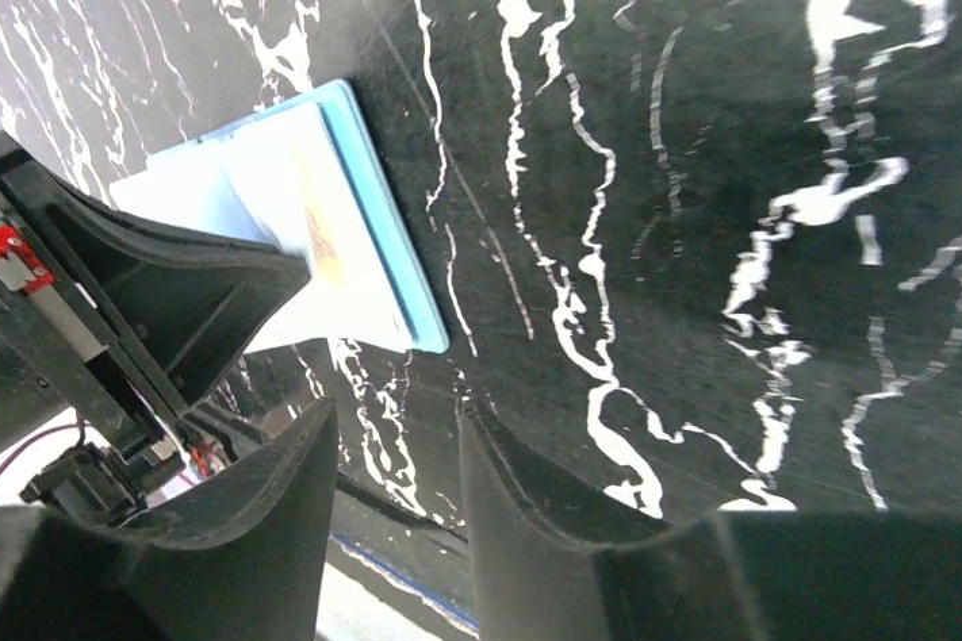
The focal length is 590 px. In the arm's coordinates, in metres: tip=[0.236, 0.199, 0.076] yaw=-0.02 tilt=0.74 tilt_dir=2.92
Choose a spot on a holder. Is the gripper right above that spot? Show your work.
Holder: at (386, 229)
Spot straight below the gripper: (534, 286)
Error right in the image ≈ -0.057 m
Error up in the image ≈ 0.001 m
Image right, in the arm's axes = (cos(yaw), sin(yaw)) = (cos(-0.02), sin(-0.02)) = (1.000, -0.020)
Image up, in the arm's axes = (-sin(yaw), cos(yaw)) = (0.020, 1.000)
Move = error right × image right + error up × image up = -0.057 × (1.000, -0.020) + 0.001 × (0.020, 1.000) = (-0.057, 0.002) m
Target = tip + move = (0.236, 0.199) + (-0.057, 0.002) = (0.179, 0.201) m
Length of the move = √((-0.057)² + 0.002²) = 0.057 m
Lined up (within 0.02 m)? 0.057 ≥ 0.02, so no
